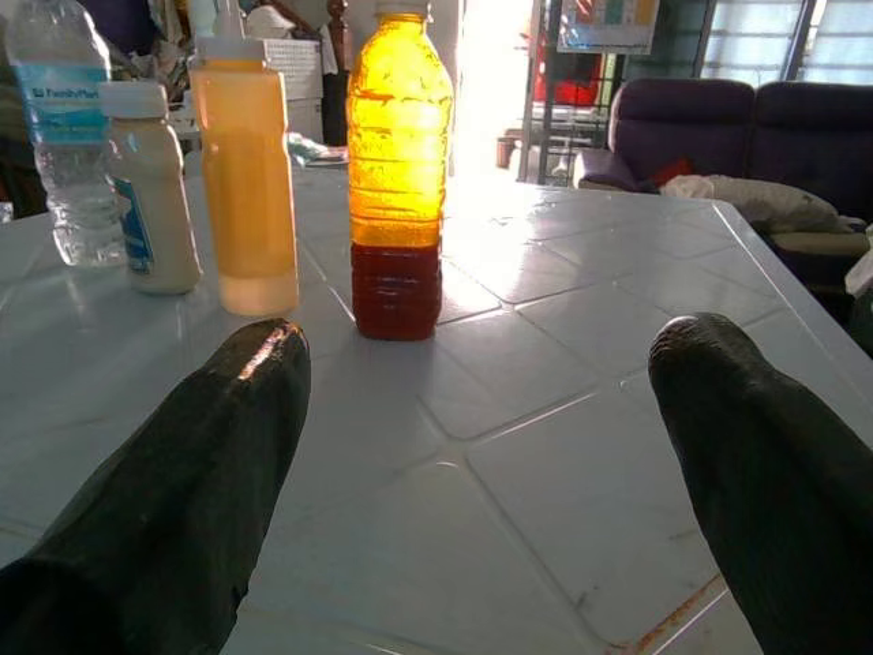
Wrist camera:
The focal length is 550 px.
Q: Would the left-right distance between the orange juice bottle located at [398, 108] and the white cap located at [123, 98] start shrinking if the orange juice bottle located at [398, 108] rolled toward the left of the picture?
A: yes
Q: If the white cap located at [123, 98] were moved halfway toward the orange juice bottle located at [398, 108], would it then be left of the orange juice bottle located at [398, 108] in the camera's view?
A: yes
